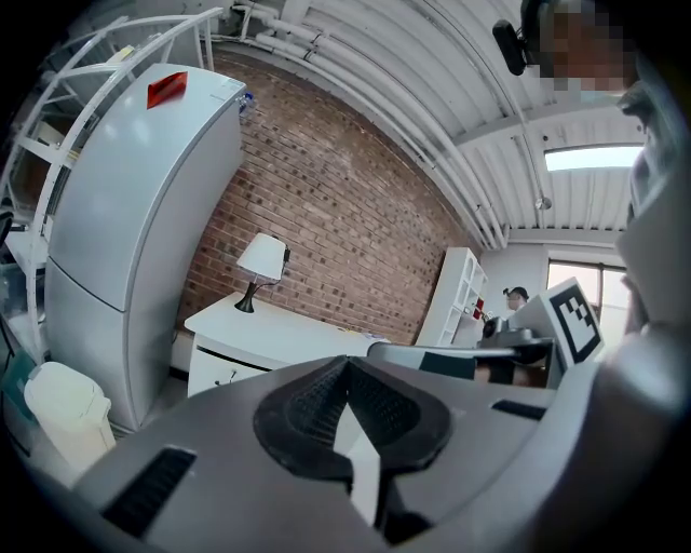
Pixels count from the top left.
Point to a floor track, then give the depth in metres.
Not in view.
What is the direct line distance between point (x=296, y=291) and point (x=239, y=203) in metres?
0.70 m.
Can you tell how far point (x=375, y=178) is from the camera in metres?
1.32 m.
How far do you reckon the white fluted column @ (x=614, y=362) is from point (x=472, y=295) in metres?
No white fluted column in this image.
